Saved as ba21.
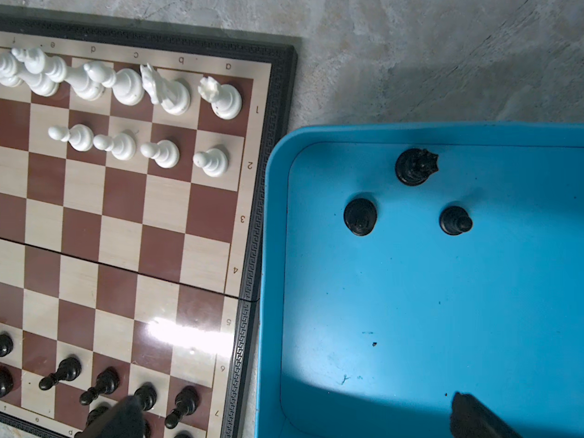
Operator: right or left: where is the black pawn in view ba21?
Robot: Left
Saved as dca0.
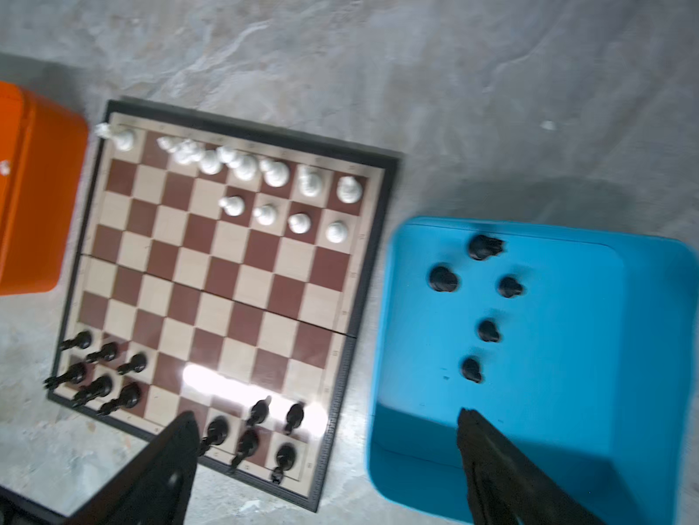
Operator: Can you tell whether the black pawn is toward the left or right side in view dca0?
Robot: Right
